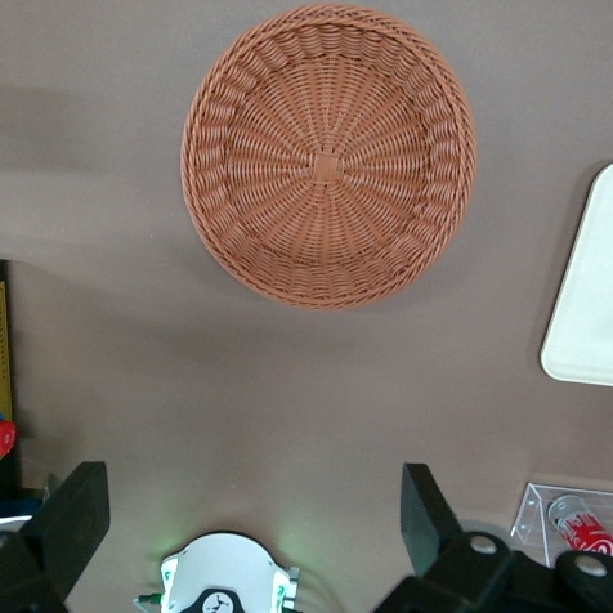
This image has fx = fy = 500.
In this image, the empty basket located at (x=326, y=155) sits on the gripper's right.
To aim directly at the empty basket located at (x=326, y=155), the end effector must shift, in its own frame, up.
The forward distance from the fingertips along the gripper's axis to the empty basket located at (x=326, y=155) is 15.6in.
